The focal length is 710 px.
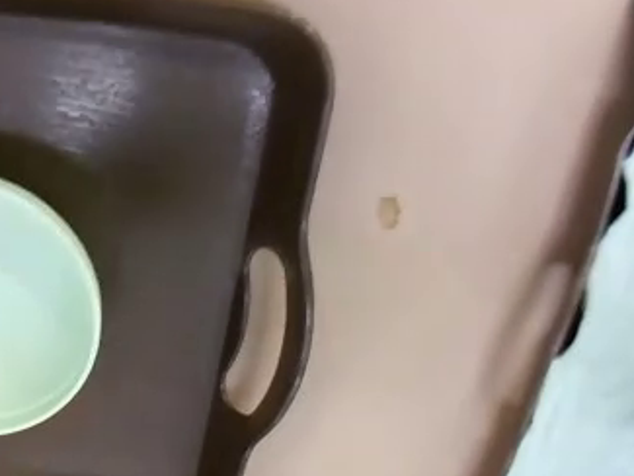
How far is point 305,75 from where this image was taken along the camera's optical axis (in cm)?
27.6

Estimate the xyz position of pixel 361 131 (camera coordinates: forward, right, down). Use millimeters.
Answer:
(308, 20, -46)

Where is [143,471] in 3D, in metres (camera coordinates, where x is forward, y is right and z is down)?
(0.352, -0.090, 0.122)

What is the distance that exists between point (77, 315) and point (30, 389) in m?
0.042

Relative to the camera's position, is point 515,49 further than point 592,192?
No

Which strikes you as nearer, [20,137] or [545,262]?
[20,137]

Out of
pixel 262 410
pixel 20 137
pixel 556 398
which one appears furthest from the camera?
pixel 556 398

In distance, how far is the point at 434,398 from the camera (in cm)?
36.7

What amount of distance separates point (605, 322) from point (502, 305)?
5.8 centimetres

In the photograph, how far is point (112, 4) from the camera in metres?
0.255

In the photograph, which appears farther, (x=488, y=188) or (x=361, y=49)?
(x=488, y=188)

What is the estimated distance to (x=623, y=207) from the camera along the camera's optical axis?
31.7cm

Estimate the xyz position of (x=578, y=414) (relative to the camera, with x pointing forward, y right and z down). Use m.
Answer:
(0.371, 0.148, 0.093)

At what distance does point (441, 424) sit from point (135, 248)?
0.620 feet

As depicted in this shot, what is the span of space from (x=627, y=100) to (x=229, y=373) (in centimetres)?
23.6

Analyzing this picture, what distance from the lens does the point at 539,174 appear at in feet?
1.075

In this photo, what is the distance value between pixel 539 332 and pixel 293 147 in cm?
16.8

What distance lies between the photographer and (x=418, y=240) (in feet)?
1.087

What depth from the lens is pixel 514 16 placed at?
0.299 meters

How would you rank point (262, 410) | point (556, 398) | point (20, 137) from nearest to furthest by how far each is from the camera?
1. point (20, 137)
2. point (262, 410)
3. point (556, 398)

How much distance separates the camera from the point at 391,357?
13.90 inches

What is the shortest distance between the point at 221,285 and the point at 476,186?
12.6 centimetres

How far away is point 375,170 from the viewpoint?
1.035 ft
